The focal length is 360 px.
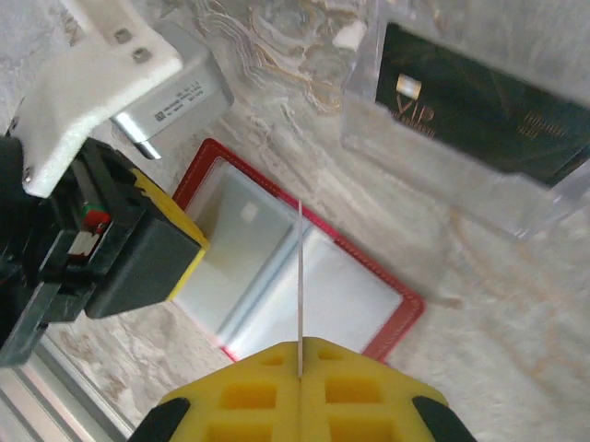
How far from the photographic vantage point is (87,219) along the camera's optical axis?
123 millimetres

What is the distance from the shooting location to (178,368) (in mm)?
239

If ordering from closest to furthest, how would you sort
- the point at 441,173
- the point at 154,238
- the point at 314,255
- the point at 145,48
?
the point at 145,48 < the point at 154,238 < the point at 441,173 < the point at 314,255

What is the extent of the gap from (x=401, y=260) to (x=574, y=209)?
0.268 feet

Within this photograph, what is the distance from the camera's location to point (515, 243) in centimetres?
17.2

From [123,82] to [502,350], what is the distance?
0.200 m

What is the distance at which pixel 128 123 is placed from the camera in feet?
0.416

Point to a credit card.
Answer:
[300,276]

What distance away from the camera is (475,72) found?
13.2cm

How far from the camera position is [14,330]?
0.120 meters

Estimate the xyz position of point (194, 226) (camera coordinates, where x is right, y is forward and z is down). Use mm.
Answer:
(-61, 214, 3)

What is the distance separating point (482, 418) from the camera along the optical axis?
0.178 metres

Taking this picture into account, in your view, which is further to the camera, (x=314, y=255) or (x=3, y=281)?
(x=314, y=255)

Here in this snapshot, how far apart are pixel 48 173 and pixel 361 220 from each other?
5.63 inches

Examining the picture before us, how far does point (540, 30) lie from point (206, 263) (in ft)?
0.713

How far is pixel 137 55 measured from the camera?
0.388ft

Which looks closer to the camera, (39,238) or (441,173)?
(39,238)

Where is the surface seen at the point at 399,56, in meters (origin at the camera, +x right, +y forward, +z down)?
(0.042, 0.145, -0.067)
